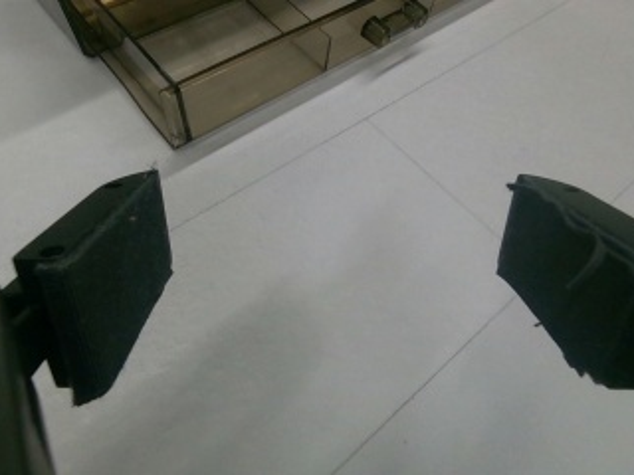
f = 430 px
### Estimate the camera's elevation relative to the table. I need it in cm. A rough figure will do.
13 centimetres.

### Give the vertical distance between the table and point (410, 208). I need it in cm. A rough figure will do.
0 centimetres.

